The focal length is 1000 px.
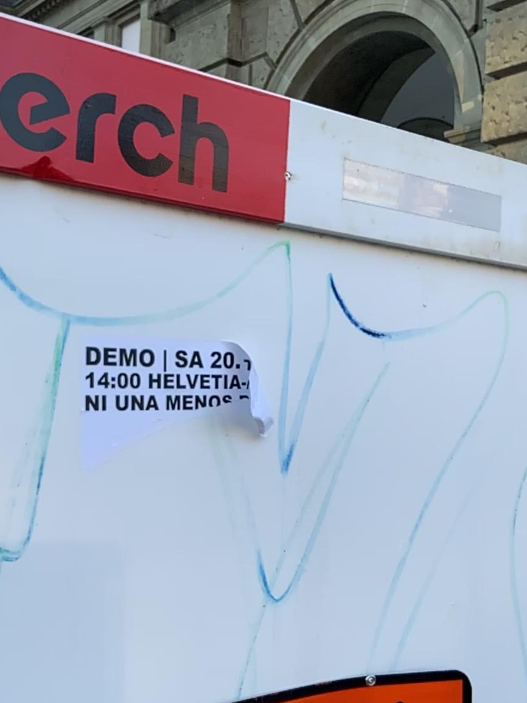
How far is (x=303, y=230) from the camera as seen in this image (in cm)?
125

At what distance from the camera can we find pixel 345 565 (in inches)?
50.8

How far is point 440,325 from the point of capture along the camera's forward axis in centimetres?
140

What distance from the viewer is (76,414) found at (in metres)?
1.06

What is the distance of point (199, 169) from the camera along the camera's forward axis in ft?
3.72

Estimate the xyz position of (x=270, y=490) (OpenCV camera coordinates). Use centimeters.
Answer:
(1, 17, 121)

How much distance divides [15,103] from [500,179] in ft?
2.39

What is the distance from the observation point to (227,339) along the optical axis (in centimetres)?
118

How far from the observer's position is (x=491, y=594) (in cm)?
146

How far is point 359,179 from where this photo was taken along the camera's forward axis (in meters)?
1.29

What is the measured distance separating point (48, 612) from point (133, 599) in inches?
4.0

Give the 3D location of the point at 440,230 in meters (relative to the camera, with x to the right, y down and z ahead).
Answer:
(0.24, -0.16, 1.37)

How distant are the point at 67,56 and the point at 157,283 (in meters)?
0.25

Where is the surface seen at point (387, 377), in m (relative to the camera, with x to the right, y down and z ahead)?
(0.16, 0.03, 1.33)

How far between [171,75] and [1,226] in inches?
10.0

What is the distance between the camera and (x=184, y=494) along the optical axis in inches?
44.8
